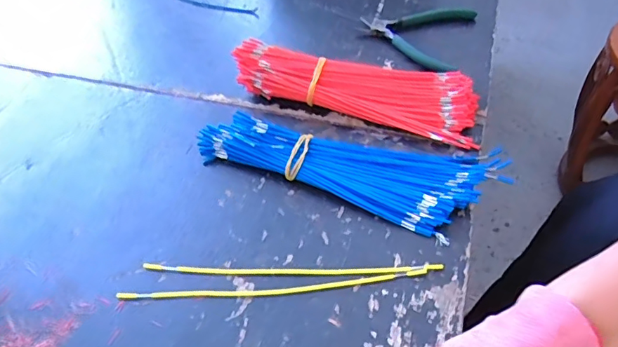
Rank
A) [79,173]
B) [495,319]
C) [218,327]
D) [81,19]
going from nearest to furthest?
[495,319]
[218,327]
[79,173]
[81,19]

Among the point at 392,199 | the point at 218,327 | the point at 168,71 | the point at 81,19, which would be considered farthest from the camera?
the point at 81,19

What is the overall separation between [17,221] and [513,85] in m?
1.23

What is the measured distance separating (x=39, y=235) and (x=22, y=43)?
30.9 centimetres

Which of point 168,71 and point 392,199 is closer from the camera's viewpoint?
point 392,199

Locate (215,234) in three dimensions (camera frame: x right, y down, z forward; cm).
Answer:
(-7.4, 5.0, 43.6)

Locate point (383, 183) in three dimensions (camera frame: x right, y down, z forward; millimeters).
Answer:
(66, 8, 434)

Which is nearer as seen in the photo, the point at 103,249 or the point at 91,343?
the point at 91,343

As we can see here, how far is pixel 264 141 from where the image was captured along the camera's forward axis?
0.47 metres

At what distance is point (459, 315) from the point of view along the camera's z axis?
36.0 centimetres

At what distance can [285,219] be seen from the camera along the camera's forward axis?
43.8cm

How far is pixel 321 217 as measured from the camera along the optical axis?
436 millimetres

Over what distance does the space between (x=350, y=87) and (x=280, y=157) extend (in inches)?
4.18

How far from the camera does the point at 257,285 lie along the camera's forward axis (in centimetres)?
39.8

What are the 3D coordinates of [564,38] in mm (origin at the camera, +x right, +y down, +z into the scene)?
(847, -448, 1563)

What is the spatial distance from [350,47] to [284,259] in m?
0.29

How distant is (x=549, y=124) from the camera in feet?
3.97

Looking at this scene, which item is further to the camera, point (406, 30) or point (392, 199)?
point (406, 30)

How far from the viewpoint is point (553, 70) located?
57.42 inches

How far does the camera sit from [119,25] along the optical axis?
2.139 feet

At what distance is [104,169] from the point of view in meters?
0.49

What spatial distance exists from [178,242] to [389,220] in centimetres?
17.2

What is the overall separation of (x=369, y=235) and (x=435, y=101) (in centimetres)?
15.8
